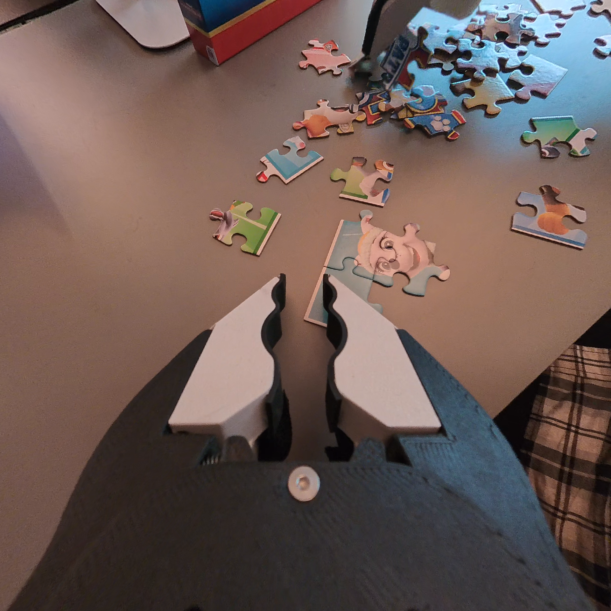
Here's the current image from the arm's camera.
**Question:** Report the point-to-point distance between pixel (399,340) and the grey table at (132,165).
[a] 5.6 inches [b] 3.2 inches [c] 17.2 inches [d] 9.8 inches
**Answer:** d

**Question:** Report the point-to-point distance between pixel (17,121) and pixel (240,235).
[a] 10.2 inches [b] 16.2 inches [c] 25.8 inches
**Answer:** a

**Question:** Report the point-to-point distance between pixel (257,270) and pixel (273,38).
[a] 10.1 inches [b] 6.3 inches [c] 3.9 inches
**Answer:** a

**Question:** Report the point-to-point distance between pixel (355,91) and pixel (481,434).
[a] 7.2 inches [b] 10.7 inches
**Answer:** b

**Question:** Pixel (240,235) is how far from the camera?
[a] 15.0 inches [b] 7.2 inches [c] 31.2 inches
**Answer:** b

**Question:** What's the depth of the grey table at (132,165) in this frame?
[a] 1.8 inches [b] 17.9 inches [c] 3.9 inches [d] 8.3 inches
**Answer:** d

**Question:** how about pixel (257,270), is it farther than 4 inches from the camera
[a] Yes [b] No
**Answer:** a

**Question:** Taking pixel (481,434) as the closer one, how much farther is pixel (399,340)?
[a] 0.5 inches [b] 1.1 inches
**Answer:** b

